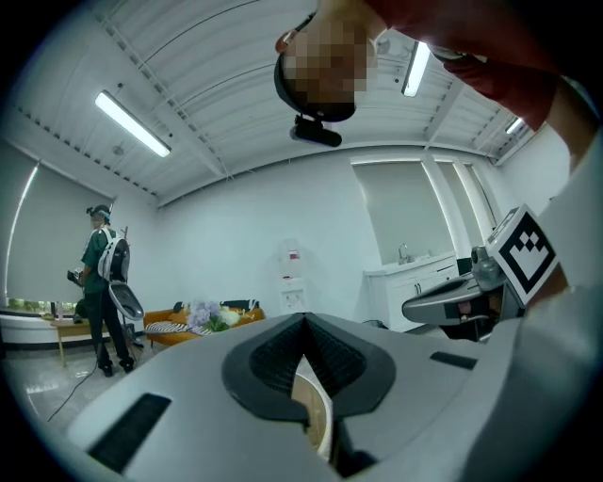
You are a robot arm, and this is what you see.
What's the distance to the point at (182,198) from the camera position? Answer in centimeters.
240.7 centimeters
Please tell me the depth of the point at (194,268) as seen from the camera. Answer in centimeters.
202.4 centimeters
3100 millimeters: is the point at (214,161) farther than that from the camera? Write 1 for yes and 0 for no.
0
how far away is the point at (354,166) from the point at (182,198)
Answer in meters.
3.420 meters
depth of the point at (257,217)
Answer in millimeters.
2066 millimeters
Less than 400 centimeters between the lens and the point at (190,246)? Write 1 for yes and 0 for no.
1
